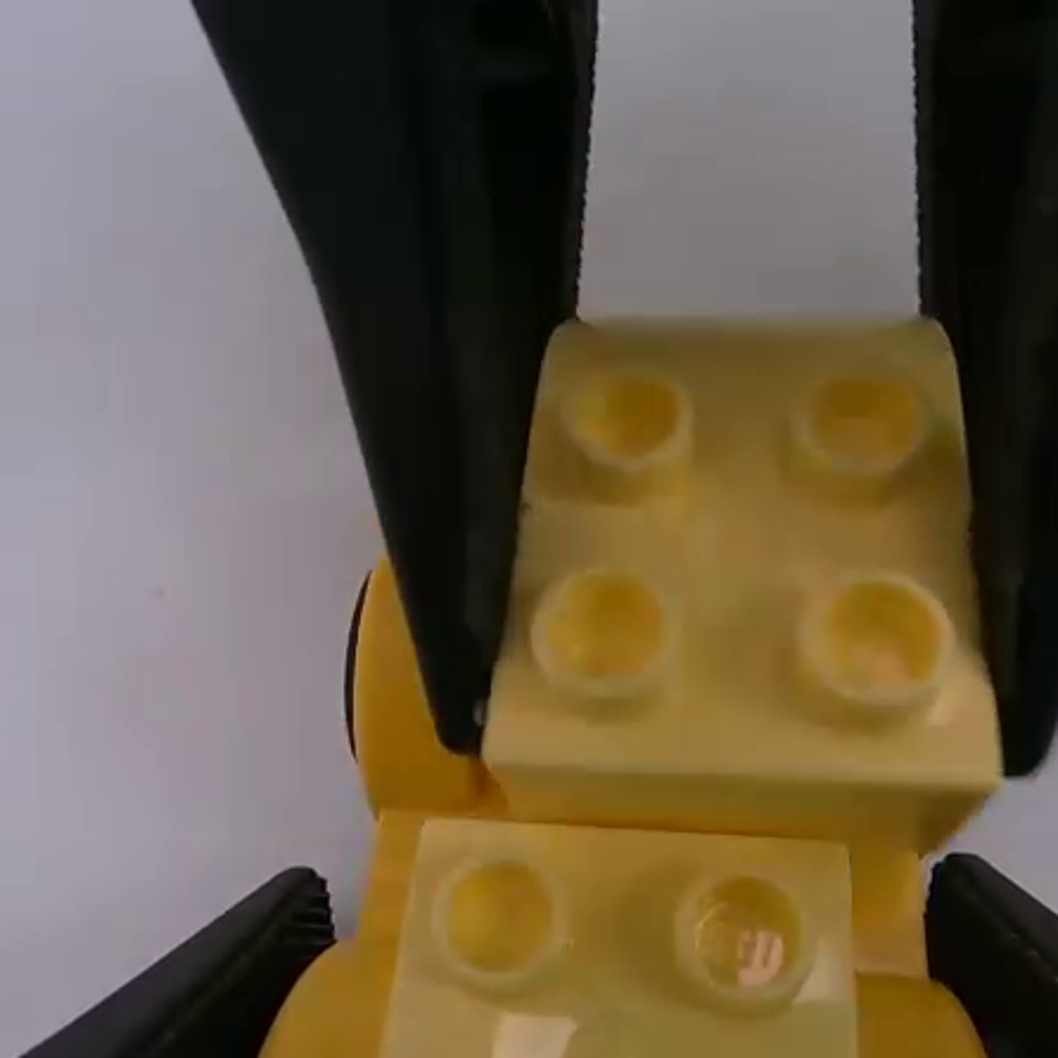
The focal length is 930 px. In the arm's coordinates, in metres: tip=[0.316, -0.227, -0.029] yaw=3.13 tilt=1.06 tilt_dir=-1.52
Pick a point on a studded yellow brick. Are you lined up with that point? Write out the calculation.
Studded yellow brick: at (741, 570)
Spot straight below the gripper: (629, 914)
Error right in the image ≈ 0.012 m
Error up in the image ≈ 0.011 m
Image right, in the arm's axes = (cos(yaw), sin(yaw)) = (cos(3.13), sin(3.13)) = (-1.000, 0.012)
Image up, in the arm's axes = (-sin(yaw), cos(yaw)) = (-0.012, -1.000)
Move = error right · image right + error up · image up = 0.012 · (-1.000, 0.012) + 0.011 · (-0.012, -1.000) = (-0.012, -0.011) m
New position = tip + move = (0.316, -0.227) + (-0.012, -0.011) = (0.304, -0.238) m
Distance to move = √((-0.012)² + (-0.011)²) = 0.016 m
Lined up (within 0.02 m)? 0.016 < 0.02, so yes
